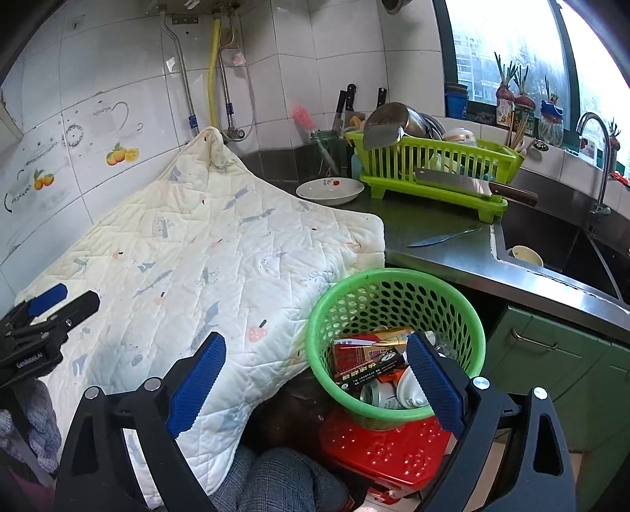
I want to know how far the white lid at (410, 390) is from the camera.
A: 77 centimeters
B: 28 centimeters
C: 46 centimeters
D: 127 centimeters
B
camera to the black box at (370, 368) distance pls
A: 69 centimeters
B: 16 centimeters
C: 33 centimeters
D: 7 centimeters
C
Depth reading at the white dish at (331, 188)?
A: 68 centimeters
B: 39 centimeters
A
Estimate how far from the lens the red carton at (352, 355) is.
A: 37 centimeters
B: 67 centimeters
A
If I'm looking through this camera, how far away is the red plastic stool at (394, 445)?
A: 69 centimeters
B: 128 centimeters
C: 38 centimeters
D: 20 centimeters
C
